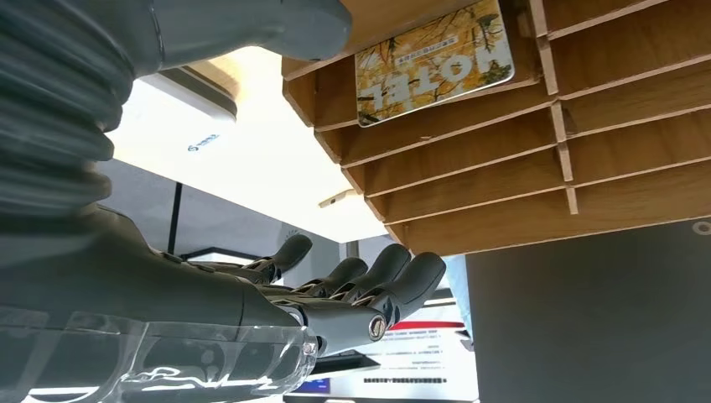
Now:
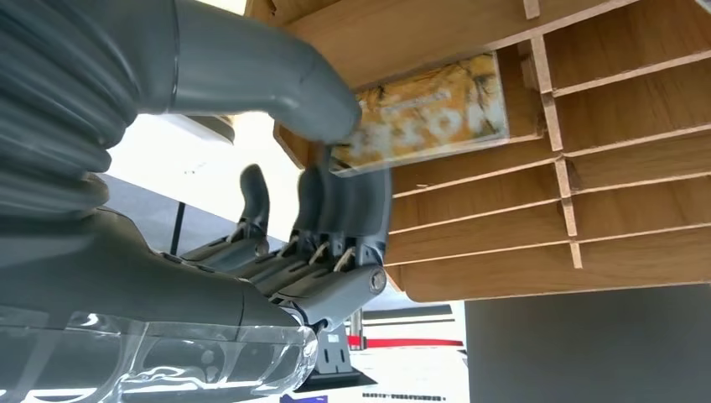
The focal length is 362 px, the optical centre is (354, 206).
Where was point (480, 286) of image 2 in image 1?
[480, 239]
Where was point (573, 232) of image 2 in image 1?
[569, 177]
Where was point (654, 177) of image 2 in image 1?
[643, 116]
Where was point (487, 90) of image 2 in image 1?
[491, 31]
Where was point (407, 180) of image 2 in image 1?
[412, 133]
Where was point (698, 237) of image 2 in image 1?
[684, 177]
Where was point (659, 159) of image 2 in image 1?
[647, 99]
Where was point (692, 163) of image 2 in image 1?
[678, 100]
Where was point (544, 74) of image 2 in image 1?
[539, 17]
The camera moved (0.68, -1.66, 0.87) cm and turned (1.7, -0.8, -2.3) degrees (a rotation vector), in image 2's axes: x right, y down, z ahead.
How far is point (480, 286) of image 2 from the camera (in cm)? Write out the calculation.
Match in image 1: (480, 239)
Lens distortion: small
Corrected for the turn = (480, 239) rotated by (-1.7, 0.8, 2.3) degrees = (484, 255)
Disparity in y = 255 - 286 = -31 px
Pixels from centre = 255 - 206 = 49 px
Depth = (focal length * move down - pixels from centre * move ahead) / disparity = (362 * (-1.66) - 49 * 0.87) / (-31) = (-600.92 - 42.63) / (-31) = -643.55 / (-31) = 20.8 cm
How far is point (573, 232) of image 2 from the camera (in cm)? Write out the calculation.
Match in image 1: (569, 177)
Lens distortion: small
Corrected for the turn = (569, 177) rotated by (-1.7, 0.8, 2.3) degrees = (576, 196)
Disparity in y = 196 - 232 = -36 px
Pixels from centre = 196 - 206 = -10 px
Depth = (focal length * move down - pixels from centre * move ahead) / disparity = (362 * (-1.66) - (-10) * 0.87) / (-36) = (-600.92 - (-8.7)) / (-36) = -592.22 / (-36) = 16.5 cm
